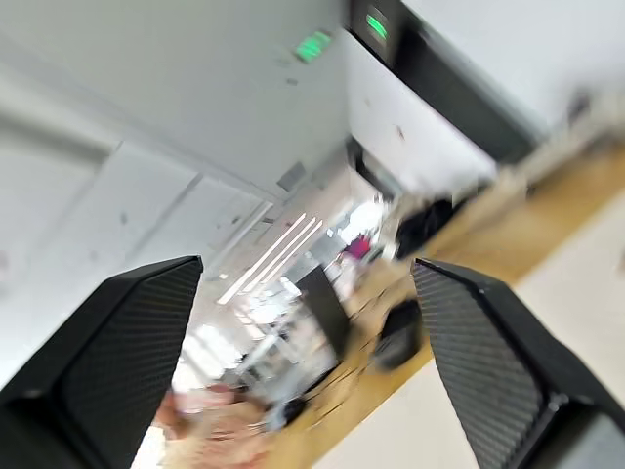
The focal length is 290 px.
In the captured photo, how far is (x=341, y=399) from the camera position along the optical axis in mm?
593

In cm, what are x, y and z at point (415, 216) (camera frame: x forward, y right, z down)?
(130.6, 45.8, -14.8)

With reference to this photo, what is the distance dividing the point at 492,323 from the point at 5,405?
0.085 metres

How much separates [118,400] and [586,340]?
337mm

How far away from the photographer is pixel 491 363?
0.061 metres

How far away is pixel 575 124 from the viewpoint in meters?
0.536

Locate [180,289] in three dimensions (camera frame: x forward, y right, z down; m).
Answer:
(0.085, -0.038, 0.011)

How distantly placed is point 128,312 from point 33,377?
2.0cm

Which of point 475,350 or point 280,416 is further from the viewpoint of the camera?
point 280,416

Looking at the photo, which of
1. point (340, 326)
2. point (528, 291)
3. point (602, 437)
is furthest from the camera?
point (340, 326)

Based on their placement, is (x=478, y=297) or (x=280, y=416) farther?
(x=280, y=416)

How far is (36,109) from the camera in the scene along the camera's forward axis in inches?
60.14

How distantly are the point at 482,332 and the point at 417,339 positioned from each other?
1.601ft

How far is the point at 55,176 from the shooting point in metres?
1.865

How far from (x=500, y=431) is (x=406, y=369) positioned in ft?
1.500

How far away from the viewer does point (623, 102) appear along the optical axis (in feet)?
1.604

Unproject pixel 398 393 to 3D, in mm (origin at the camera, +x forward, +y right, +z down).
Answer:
(428, 126, 208)

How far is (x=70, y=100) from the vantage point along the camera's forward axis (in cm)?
160.2

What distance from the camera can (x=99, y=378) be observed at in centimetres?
5.7

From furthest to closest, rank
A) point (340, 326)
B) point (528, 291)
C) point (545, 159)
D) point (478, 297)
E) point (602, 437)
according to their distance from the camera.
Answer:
point (340, 326), point (545, 159), point (528, 291), point (478, 297), point (602, 437)

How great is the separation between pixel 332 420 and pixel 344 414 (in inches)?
1.63

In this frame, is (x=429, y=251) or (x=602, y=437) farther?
(x=429, y=251)

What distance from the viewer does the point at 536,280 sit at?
0.371 meters
